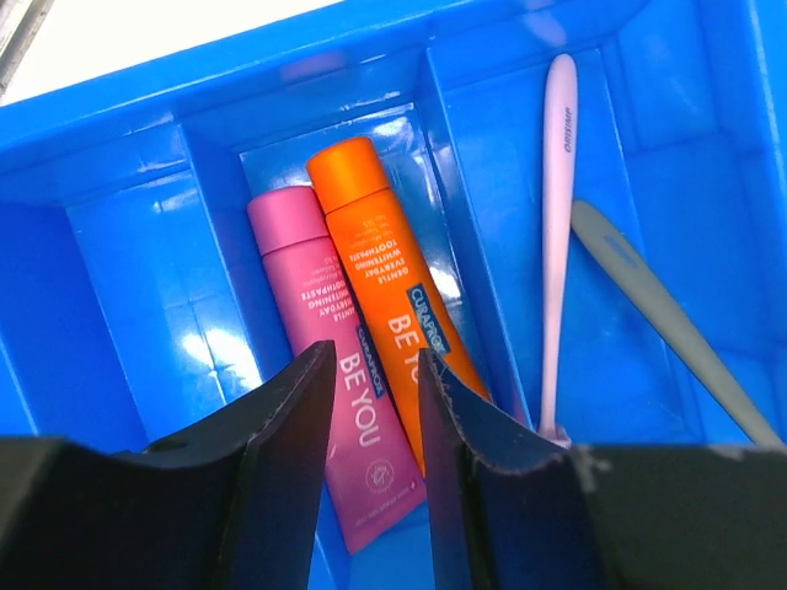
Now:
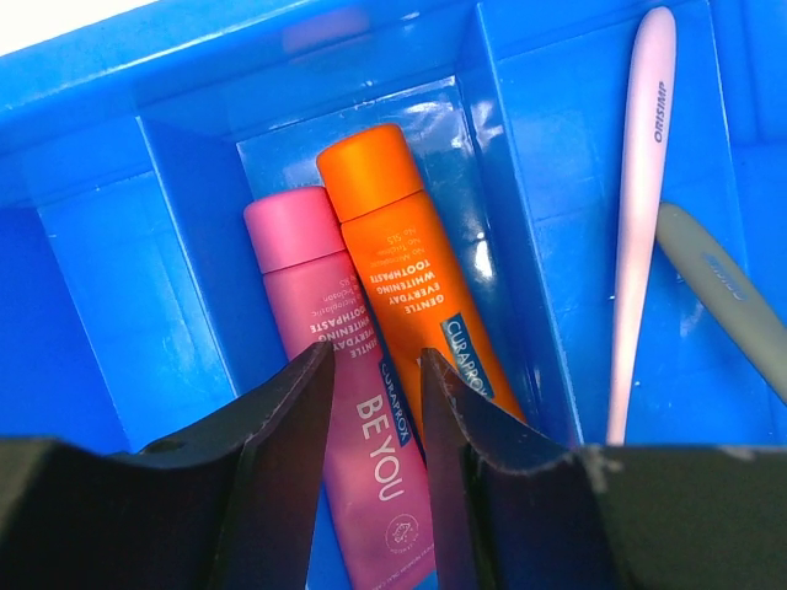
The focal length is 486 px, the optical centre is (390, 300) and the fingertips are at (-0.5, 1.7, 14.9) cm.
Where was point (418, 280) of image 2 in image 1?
[388, 256]
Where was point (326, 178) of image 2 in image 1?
[313, 179]
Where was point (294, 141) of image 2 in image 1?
[286, 152]
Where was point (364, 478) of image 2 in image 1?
[347, 424]
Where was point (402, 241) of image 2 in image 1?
[375, 225]
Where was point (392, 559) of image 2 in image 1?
[372, 498]
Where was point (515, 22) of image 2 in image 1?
[456, 63]
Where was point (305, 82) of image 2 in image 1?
[296, 105]
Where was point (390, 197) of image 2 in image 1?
[364, 192]
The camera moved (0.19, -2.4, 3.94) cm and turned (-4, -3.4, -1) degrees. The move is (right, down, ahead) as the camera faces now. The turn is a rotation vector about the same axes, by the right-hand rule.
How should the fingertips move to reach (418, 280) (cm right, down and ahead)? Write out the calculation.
In image 1: (388, 256)
Lens distortion: small
With the camera's turn undone = (388, 256) rotated by (4, 3.4, 1) degrees = (418, 222)
Shift in y = 222 - 280 = -58 px
Pixels from centre = 222 - 300 = -78 px
Depth = (focal length * move down - pixels from centre * move ahead) / shift = (486 * (-2.4) - (-78) * 3.94) / (-58) = (-1166.4 - (-307.32)) / (-58) = -859.08 / (-58) = 14.8 cm
Right of the camera = (x - centre x) * depth / focal length = (418 - 390) * 14.8 / 486 = 0.9 cm
Down from the camera = (y - centre y) * depth / focal length = (280 - 300) * 14.8 / 486 = -0.6 cm
From the fingertips = (right, down, depth) - fingertips = (0.9, -0.6, 14.8) - (-0.5, 1.7, 14.9) = (1.4, -2.3, -0.1) cm
Between the fingers? no
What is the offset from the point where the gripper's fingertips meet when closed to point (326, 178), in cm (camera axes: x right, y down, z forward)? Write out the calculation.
In image 1: (313, 179)
Lens distortion: small
With the camera's turn undone = (313, 179) rotated by (4, 3.4, 1) degrees = (344, 142)
Shift in y = 142 - 178 = -36 px
Pixels from centre = 142 - 300 = -158 px
Depth = (focal length * move down - pixels from centre * move ahead) / shift = (486 * (-2.4) - (-158) * 3.94) / (-36) = (-1166.4 - (-622.52)) / (-36) = -543.88 / (-36) = 15.1 cm
Right of the camera = (x - centre x) * depth / focal length = (326 - 390) * 15.1 / 486 = -2.0 cm
Down from the camera = (y - centre y) * depth / focal length = (178 - 300) * 15.1 / 486 = -3.8 cm
From the fingertips = (right, down, depth) - fingertips = (-2.0, -3.8, 15.1) - (-0.5, 1.7, 14.9) = (-1.5, -5.5, 0.2) cm
Between the fingers? no
